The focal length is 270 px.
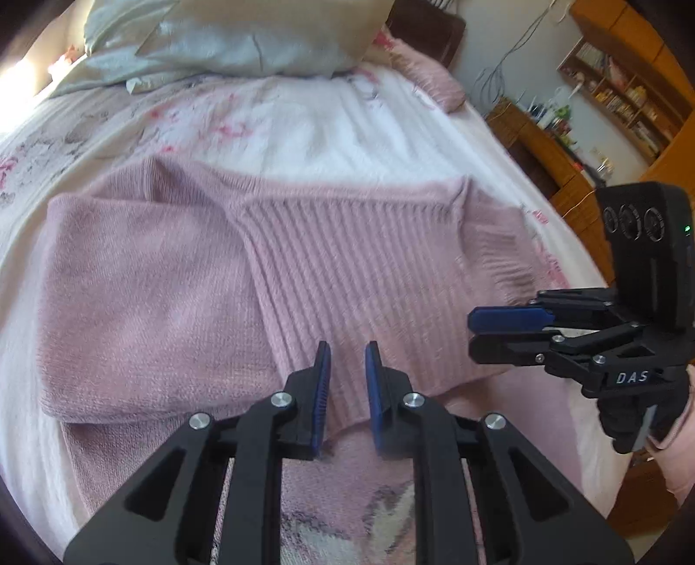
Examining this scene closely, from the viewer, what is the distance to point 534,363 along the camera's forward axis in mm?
111

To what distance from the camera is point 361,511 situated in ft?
0.353

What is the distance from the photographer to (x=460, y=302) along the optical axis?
18.5 cm

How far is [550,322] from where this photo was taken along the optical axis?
0.437ft

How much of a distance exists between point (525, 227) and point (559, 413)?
0.235 metres

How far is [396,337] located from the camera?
0.505ft

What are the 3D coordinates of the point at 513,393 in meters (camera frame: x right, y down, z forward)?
(0.140, 0.092, 0.184)

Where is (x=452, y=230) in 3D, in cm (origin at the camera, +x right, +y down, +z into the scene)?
(8.7, -4.7, 20.9)

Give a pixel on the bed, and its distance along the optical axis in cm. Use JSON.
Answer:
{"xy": [329, 113], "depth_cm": 31.1}

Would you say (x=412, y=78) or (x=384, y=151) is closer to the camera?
(x=384, y=151)

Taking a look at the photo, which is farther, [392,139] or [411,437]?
[392,139]

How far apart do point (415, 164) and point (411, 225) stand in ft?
0.566

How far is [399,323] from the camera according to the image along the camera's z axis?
0.159 metres

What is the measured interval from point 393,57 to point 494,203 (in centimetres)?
73.1

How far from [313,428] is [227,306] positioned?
0.095 metres

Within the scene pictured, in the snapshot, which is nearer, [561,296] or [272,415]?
[272,415]

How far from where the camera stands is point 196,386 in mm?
110

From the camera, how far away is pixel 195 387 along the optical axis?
110 millimetres
